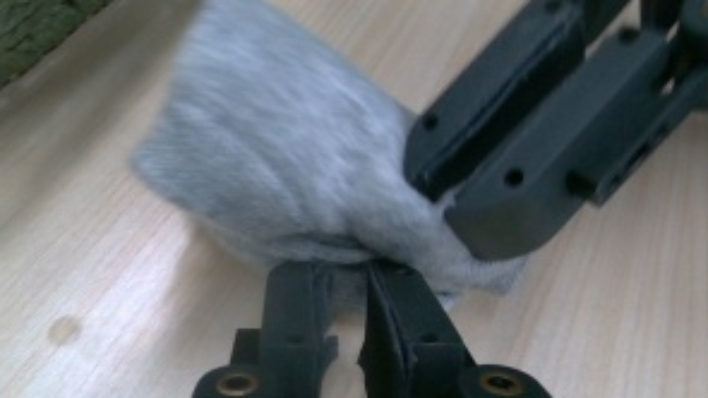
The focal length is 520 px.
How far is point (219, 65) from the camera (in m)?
0.075
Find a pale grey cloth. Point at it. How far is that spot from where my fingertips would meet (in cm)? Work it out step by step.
Where the fingertips would meet: at (335, 303), depth ≈ 11.4 cm
Pale grey cloth: at (270, 154), depth ≈ 8.1 cm
Forward = object depth − fingertip depth = 8.1 − 11.4 = -3.3 cm
Right of the fingertips ≈ -1.3 cm
Down from the fingertips ≈ -2.5 cm
Distance = √(forward² + right² + down²) = √((-3.3)² + (-1.3)² + (-2.5)²) = 4.3 cm
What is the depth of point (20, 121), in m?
0.124
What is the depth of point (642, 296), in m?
0.143
